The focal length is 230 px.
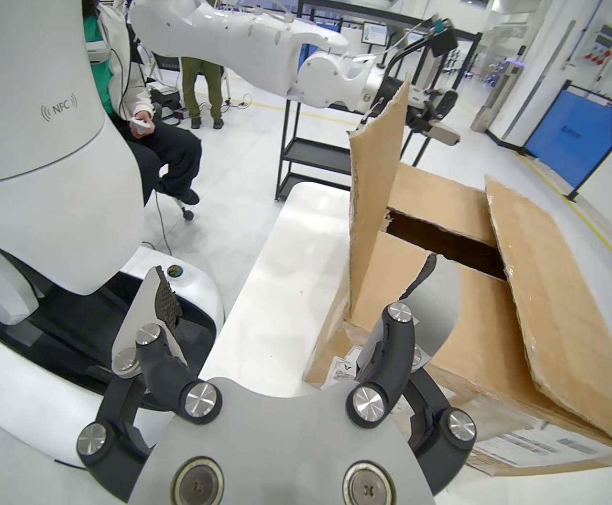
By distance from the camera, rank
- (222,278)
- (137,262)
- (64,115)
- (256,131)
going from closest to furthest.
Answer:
(64,115) → (137,262) → (222,278) → (256,131)

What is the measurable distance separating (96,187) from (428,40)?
48.0 centimetres

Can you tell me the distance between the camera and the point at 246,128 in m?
2.331

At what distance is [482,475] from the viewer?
8.72 inches

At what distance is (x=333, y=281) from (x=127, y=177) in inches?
13.28

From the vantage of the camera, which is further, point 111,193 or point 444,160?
point 444,160

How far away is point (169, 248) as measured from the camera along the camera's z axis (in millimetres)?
1263

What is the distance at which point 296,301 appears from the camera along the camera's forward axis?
34.6cm

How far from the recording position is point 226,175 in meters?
1.768

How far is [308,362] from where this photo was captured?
271 mm

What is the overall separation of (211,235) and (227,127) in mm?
1480

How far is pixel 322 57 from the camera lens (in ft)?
1.149

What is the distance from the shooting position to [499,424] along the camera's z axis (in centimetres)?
17.1

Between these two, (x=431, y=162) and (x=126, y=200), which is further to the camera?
(x=431, y=162)

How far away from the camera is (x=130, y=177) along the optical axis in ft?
1.062

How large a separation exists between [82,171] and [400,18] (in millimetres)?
1197

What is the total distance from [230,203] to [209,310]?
3.292 feet

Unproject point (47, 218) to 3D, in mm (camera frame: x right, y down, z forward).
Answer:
(-247, -32, 232)

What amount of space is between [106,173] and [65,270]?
126 mm

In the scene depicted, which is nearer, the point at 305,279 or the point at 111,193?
the point at 111,193

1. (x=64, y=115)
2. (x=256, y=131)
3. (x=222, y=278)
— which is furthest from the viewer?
(x=256, y=131)

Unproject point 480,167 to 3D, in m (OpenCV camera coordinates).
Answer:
(2.342, -0.985, 2.592)

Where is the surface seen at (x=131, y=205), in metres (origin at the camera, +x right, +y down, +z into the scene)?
(-0.229, -0.063, 0.339)
